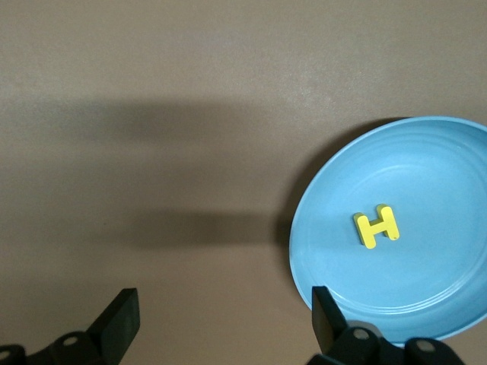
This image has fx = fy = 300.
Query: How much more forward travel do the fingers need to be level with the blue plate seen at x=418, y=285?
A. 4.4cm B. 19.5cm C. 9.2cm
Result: C.
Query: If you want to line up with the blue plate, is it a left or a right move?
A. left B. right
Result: B.
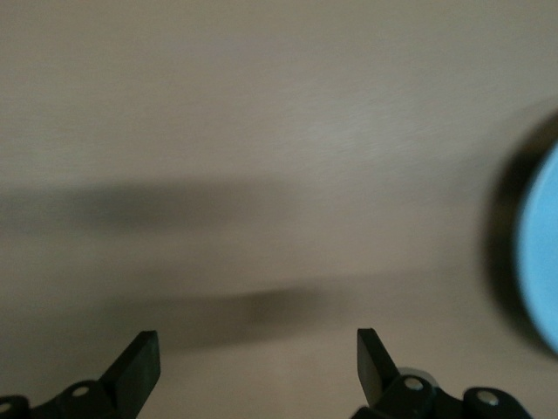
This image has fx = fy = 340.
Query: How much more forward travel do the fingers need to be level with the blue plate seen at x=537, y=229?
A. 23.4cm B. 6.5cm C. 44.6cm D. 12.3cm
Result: B.
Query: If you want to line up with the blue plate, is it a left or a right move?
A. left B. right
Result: B.
